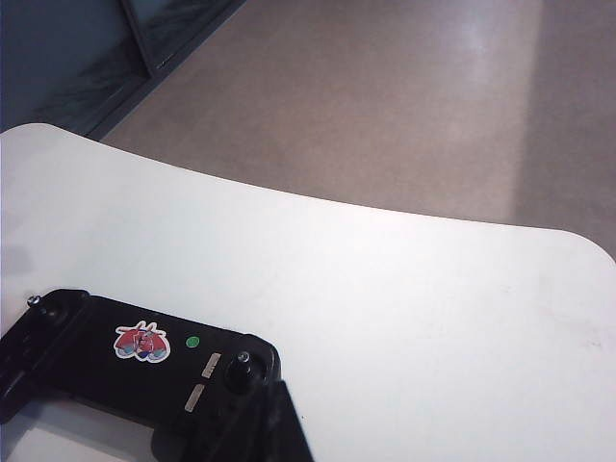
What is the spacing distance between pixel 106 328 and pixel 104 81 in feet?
4.91

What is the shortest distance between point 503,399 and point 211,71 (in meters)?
1.80

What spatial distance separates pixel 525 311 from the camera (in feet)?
1.18

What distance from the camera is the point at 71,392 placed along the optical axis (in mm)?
309

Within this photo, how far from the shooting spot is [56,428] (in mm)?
323

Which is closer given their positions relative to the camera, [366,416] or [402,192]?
[366,416]

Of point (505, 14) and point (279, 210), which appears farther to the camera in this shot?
point (505, 14)

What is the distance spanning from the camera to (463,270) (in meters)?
0.39

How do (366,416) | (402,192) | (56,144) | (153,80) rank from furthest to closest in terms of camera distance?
1. (153,80)
2. (402,192)
3. (56,144)
4. (366,416)

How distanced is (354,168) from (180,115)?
0.72 metres

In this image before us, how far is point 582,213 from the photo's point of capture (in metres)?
1.25

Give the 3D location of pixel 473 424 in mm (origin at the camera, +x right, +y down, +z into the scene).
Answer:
(112, 137, 309)

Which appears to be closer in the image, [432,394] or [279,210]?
[432,394]

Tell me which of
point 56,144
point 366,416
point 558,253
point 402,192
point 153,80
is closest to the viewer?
point 366,416

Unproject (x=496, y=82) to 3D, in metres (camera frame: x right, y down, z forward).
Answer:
(0.688, -0.555, 1.658)

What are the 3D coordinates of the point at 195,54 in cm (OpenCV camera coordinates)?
(-51.6, -77.0, 193.0)

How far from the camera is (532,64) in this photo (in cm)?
170.7

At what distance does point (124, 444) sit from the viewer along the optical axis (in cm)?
31.4

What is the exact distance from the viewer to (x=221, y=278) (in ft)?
1.31

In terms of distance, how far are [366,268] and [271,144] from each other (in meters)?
1.21

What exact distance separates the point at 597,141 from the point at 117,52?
1673mm

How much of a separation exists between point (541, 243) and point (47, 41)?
4.928ft

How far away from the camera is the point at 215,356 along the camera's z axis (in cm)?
32.4
